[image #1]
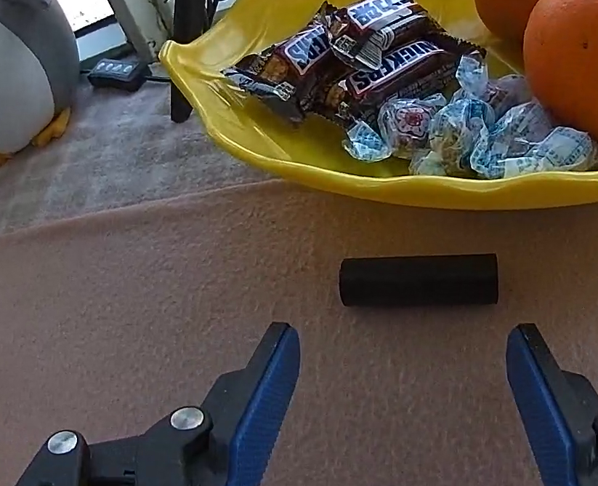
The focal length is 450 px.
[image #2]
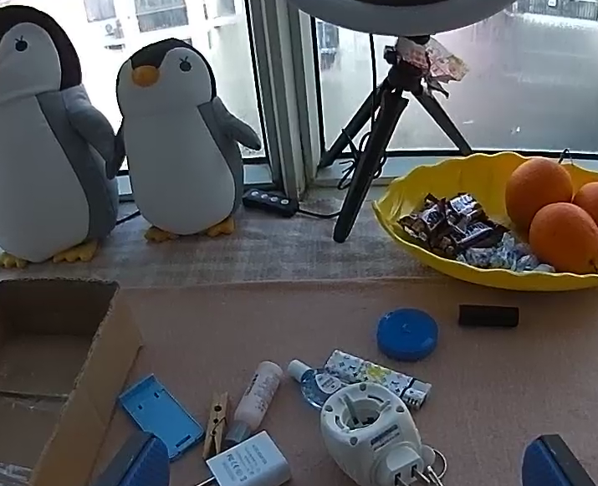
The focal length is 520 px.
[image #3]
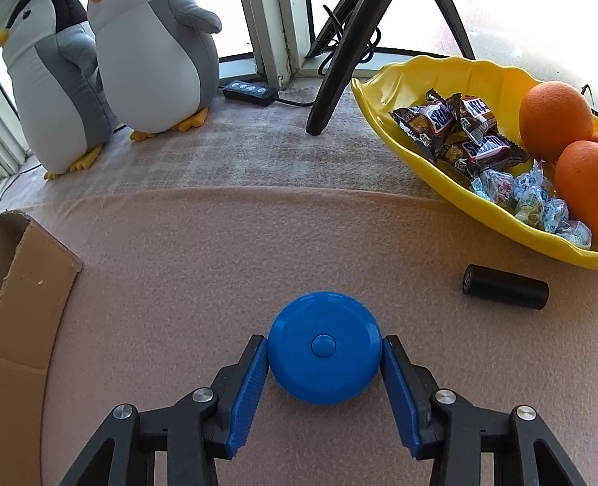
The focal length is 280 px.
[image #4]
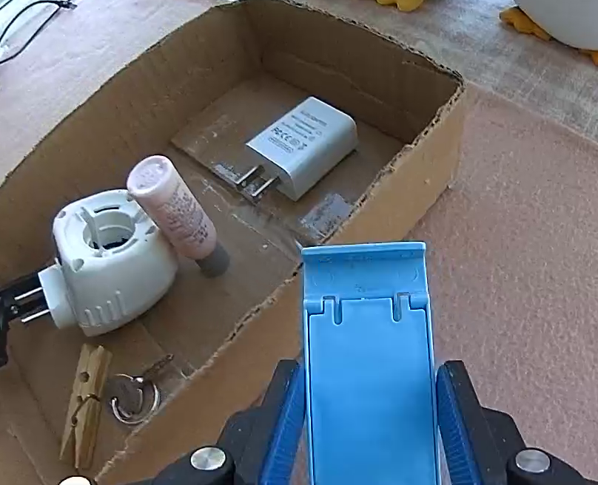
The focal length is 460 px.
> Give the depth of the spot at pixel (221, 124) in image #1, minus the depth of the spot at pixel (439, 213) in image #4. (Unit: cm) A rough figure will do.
-5 centimetres.
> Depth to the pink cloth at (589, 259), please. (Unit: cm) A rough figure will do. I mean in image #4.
19 centimetres.
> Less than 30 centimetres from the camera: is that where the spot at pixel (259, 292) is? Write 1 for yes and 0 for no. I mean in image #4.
1
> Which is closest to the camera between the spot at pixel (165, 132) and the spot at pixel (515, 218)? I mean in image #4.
The spot at pixel (515, 218).
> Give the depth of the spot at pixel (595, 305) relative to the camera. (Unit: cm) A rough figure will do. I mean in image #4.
18 centimetres.
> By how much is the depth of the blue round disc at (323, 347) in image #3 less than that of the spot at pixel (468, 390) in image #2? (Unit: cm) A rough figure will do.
25 centimetres.
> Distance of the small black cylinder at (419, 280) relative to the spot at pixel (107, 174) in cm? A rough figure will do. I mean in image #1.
20 centimetres.
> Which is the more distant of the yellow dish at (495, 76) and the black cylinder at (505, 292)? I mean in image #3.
The yellow dish.
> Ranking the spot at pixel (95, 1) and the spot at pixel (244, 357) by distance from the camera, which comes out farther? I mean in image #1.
The spot at pixel (95, 1).
